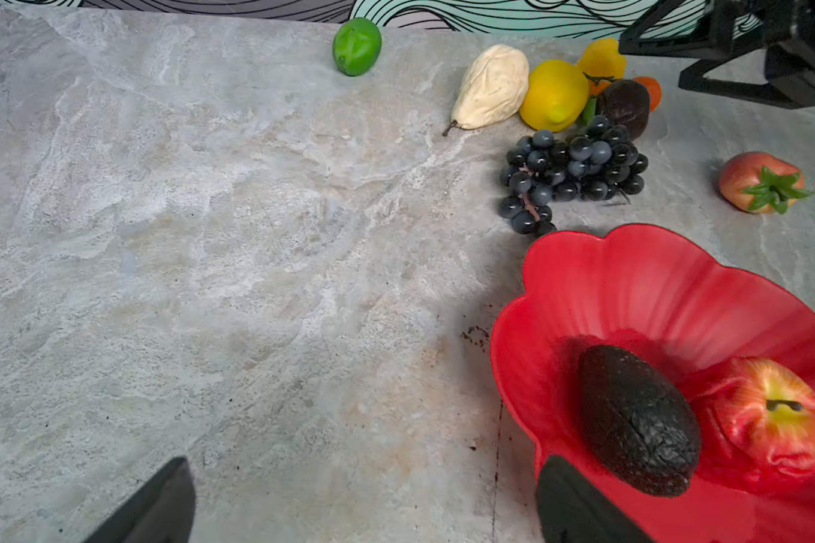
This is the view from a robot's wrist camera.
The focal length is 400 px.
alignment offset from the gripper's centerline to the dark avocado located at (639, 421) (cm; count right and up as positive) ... (+15.1, -9.7)
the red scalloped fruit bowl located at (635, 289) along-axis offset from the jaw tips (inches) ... 7.8
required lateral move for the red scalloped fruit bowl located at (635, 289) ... right
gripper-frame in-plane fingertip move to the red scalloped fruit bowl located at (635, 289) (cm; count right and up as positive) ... (+20.8, -8.6)
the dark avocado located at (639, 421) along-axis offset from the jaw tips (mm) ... 93
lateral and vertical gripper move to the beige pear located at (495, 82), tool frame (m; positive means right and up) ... (+0.134, +0.034)
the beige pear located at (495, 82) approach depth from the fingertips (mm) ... 378
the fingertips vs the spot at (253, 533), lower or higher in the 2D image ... higher
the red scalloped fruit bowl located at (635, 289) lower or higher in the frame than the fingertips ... higher
